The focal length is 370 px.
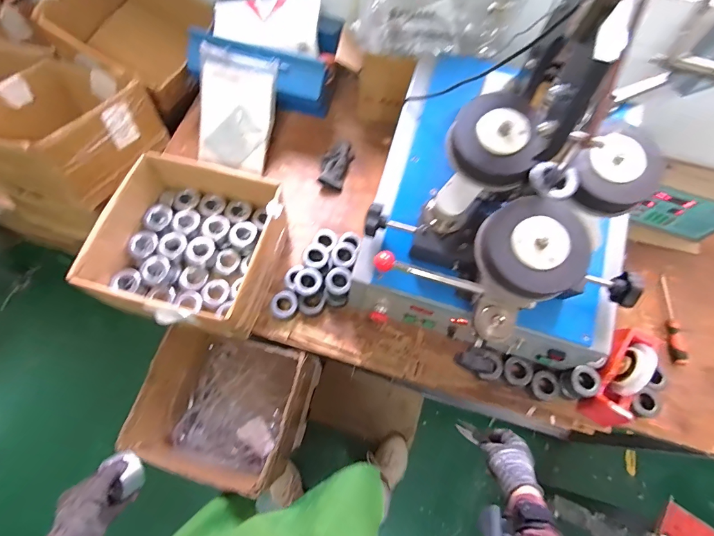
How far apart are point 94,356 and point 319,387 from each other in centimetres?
100.5

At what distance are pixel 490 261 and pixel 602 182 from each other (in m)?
0.191

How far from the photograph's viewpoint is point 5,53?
3.782 feet

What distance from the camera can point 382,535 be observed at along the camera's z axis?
126.9 centimetres

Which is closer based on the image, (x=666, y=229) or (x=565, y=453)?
(x=666, y=229)

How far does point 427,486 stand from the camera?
129.7 cm

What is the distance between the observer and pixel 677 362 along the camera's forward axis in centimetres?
83.0

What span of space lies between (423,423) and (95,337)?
1386 mm

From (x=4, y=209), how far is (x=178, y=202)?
0.706 meters

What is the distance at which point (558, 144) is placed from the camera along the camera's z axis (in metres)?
0.434

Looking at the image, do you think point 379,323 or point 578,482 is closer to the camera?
point 379,323

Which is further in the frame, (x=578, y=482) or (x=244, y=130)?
(x=578, y=482)

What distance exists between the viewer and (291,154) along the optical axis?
1031 mm

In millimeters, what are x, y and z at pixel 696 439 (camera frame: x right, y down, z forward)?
(726, 365, 788)

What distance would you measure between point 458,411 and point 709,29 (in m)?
1.185

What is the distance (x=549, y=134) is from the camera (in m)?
0.436

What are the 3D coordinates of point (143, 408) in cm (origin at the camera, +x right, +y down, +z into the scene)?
(-46.1, 30.3, 79.6)

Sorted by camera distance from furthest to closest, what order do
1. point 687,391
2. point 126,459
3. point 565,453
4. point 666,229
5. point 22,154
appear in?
point 565,453 > point 666,229 > point 687,391 > point 22,154 > point 126,459

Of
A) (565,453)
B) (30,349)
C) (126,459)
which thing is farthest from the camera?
(30,349)

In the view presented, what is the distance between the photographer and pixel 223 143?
95.5cm

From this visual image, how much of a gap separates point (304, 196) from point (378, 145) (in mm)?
265

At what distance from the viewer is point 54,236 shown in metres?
1.144

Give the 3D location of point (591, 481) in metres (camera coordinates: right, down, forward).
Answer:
(0.833, 0.757, 1.313)
